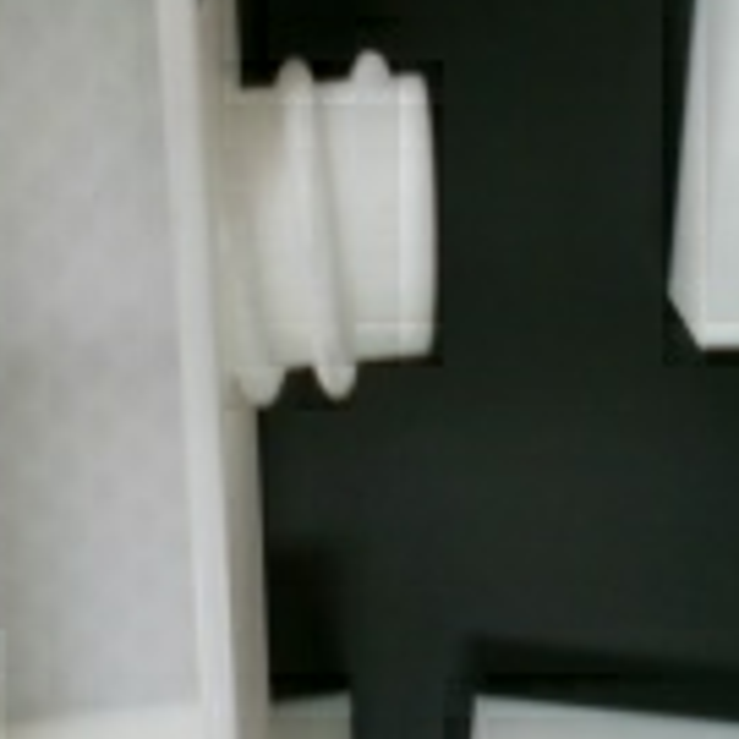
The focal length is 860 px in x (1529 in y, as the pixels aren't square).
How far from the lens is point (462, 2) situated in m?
0.129

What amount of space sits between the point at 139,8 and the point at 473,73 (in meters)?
0.050

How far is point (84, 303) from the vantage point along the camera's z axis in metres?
0.132

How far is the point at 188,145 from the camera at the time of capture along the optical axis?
0.279 ft

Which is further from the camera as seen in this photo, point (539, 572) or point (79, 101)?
point (539, 572)

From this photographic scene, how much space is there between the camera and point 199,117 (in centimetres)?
8.5

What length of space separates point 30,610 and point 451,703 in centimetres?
7.3

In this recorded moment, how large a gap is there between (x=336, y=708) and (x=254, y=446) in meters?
0.035

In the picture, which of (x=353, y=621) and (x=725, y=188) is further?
(x=353, y=621)

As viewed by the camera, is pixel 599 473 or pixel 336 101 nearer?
pixel 336 101

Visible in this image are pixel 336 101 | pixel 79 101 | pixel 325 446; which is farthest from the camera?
pixel 325 446

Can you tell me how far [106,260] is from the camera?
0.131 metres

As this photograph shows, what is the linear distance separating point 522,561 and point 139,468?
66 mm

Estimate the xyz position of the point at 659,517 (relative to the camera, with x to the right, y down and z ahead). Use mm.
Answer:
(51, 14, 153)

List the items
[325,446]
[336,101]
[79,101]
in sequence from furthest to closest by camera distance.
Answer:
[325,446] → [79,101] → [336,101]

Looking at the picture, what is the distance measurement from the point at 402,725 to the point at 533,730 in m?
0.024

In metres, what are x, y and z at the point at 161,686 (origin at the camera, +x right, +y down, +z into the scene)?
(-0.035, 0.030, 0.149)

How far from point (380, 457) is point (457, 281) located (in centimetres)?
2.1

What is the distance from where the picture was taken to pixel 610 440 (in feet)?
0.489

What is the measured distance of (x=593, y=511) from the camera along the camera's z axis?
15.2 centimetres

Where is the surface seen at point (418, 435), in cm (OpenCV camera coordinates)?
(0.8, 0.6, 14.6)

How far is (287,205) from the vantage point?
0.093m

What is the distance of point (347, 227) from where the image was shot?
95 mm
